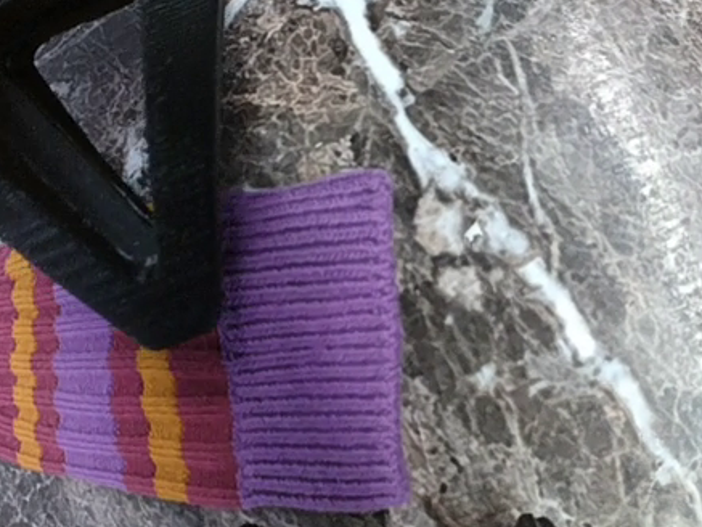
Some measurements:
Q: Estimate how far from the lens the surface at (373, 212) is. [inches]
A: Roughly 4.5 in.
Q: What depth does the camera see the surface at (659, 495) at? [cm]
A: Roughly 9.8 cm.
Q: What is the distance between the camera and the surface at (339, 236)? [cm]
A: Roughly 11.4 cm.
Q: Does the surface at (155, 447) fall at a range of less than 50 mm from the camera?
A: No.
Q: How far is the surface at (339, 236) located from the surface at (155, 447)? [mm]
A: Roughly 70 mm.
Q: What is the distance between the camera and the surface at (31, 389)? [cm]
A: Roughly 13.9 cm.
